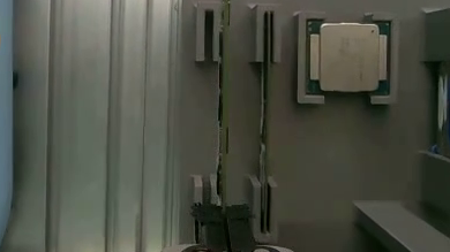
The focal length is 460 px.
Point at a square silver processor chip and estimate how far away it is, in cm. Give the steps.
Location: (349, 45)
Edges: (350, 23), (350, 91)
Size in pixels = 91 - 23 = 68 px
Real size ≈ 4.3 cm
Distance from the camera = focal length * real size / size in pixels = 460 * 4.3 / 68 = 29.1 cm
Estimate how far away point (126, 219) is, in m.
0.304
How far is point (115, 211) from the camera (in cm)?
30.3
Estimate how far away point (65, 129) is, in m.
0.301
